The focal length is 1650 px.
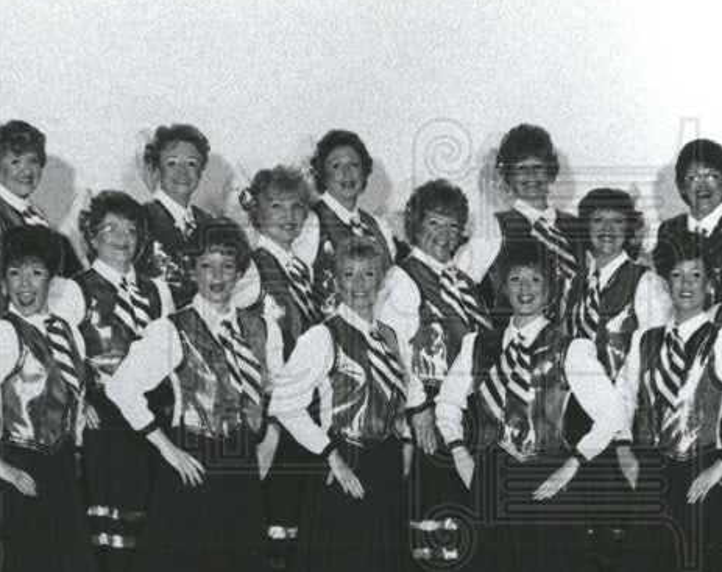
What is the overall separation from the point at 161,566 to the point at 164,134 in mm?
1345

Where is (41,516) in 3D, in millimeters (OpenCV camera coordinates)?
(-947, 686, 4949)

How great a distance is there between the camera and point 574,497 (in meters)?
4.91

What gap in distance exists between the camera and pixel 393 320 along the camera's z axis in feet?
16.6

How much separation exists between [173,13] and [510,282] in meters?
1.36

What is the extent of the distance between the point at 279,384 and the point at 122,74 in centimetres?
111

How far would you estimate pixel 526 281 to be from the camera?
499cm

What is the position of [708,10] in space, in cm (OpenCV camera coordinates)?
(108, -86, 513)

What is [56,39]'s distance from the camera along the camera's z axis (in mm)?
5239

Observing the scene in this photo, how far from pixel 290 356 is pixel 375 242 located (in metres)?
0.44

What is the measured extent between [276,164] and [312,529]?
117 cm

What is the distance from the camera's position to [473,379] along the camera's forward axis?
196 inches

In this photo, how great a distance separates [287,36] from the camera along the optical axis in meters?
5.27

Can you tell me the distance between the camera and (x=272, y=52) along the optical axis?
17.3 feet

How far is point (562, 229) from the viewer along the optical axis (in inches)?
202

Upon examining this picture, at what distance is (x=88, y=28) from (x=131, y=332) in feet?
3.15

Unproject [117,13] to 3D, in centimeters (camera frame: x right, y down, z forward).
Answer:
(-76, -85, 525)

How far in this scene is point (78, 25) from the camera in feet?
17.2
